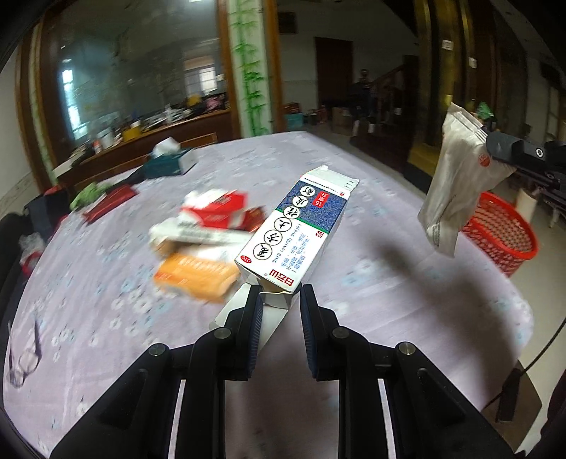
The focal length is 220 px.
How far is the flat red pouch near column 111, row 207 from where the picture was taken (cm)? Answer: 42.6
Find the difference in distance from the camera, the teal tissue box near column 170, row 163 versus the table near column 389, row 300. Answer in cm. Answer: 30.7
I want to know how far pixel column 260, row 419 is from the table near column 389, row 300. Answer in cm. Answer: 16.9
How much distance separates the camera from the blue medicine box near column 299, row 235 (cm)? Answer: 11.5
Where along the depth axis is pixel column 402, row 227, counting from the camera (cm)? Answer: 28.6
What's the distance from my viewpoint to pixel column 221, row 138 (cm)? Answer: 107.6
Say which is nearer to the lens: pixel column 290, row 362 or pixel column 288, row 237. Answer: pixel column 288, row 237
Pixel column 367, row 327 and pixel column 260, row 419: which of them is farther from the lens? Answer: pixel column 367, row 327
